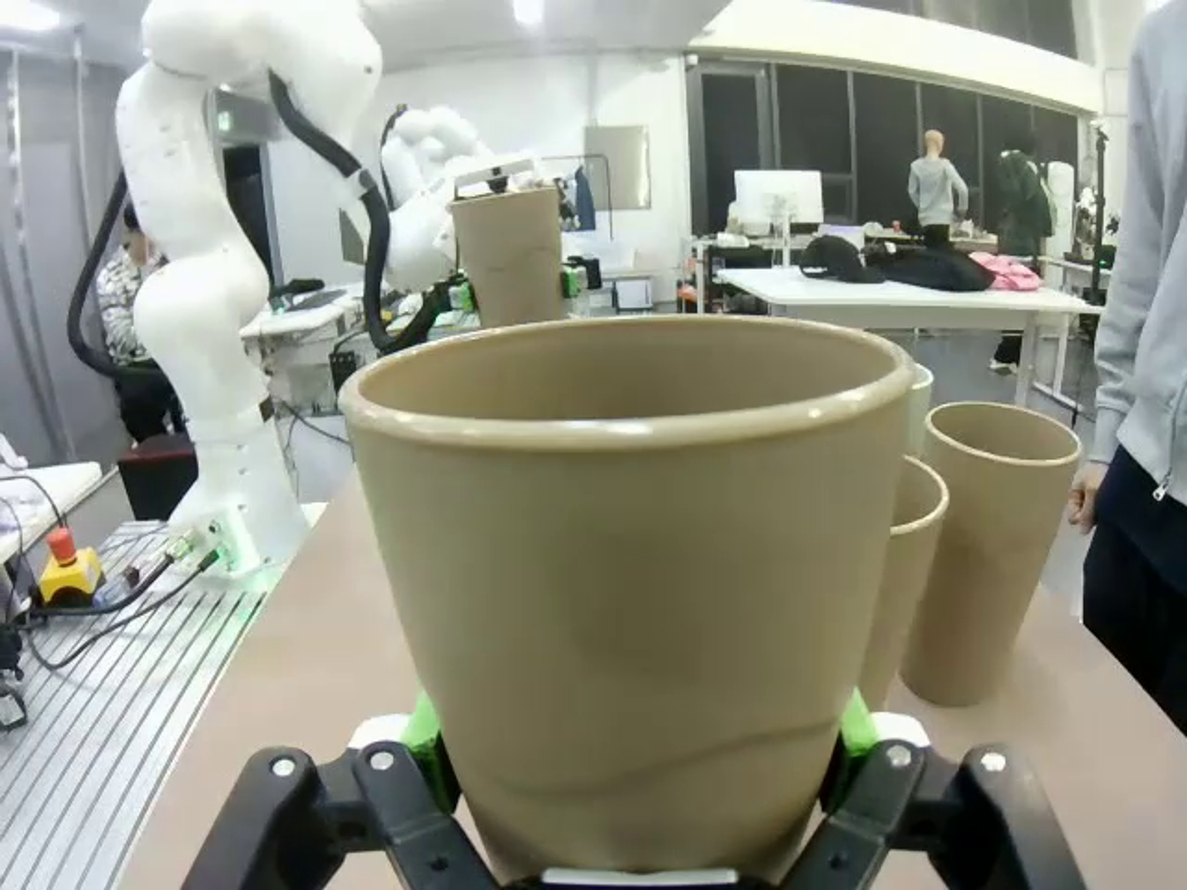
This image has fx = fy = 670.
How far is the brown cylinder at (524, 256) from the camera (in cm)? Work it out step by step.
Actual size ≈ 7.7 cm
Opposite edges: (462, 265), (560, 252)
Apparent size = √((560 − 462)² + (265 − 252)²) = 99 px
Distance from the camera = focal length × actual size ÷ apparent size = 670 × 7.7 ÷ 99 = 52.1 cm
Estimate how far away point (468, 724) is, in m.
0.081
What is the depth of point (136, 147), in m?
0.565
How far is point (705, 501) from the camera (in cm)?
6.1
